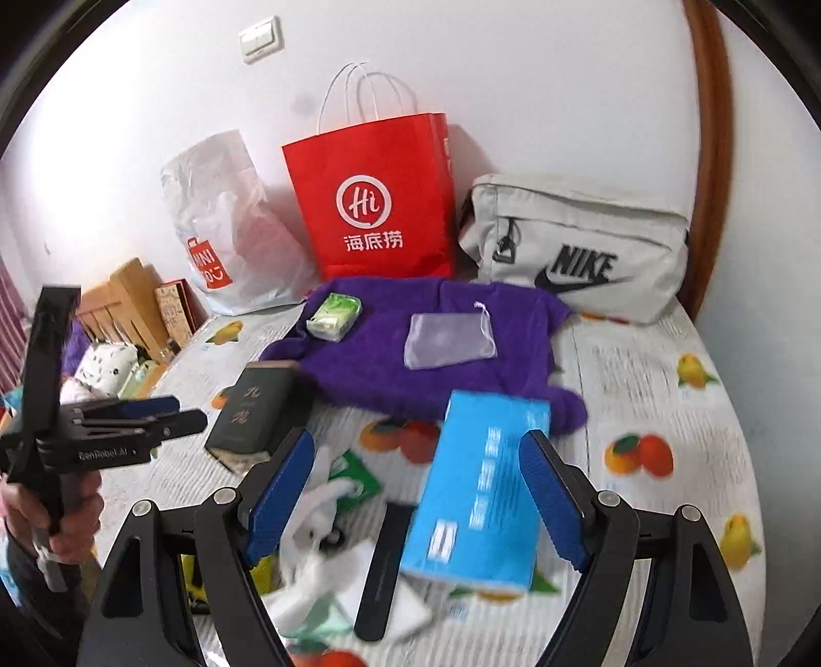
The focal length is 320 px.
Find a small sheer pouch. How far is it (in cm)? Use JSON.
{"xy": [446, 332], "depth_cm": 39.4}
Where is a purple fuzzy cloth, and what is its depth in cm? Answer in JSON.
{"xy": [368, 364], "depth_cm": 38.7}
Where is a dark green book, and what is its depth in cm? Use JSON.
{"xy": [256, 410], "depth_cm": 27.6}
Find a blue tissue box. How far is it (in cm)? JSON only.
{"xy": [483, 493], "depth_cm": 19.8}
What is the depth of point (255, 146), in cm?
47.5
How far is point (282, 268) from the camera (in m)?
0.487
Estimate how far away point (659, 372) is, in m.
0.313
